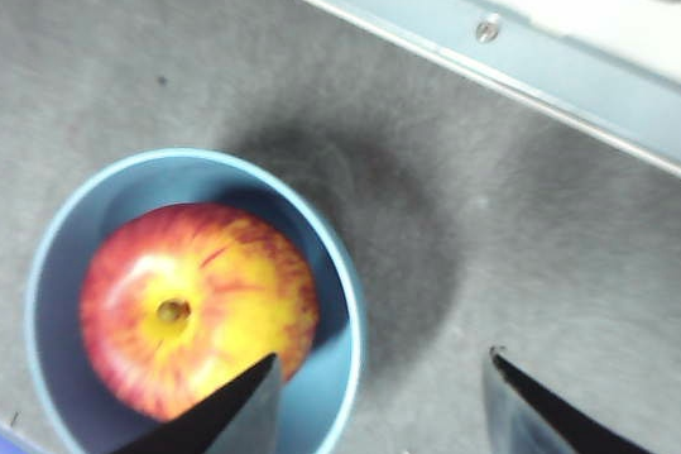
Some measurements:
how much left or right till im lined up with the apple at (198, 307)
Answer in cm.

5.8 left

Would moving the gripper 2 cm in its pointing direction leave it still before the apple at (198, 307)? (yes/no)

Yes

